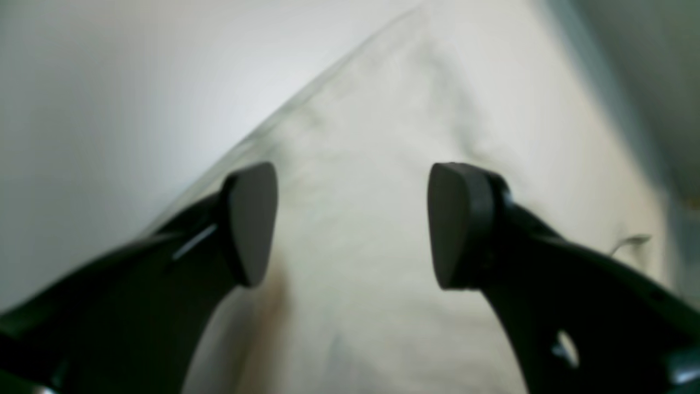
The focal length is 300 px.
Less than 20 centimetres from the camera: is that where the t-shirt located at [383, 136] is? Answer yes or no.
No.

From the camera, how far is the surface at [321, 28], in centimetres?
22.9 centimetres.

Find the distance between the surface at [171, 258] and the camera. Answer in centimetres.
6.2 centimetres.

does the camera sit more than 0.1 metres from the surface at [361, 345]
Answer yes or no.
Yes.

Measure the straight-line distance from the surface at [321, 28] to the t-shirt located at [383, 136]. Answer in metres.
0.096 metres.

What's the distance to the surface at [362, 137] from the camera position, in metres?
0.231 metres.

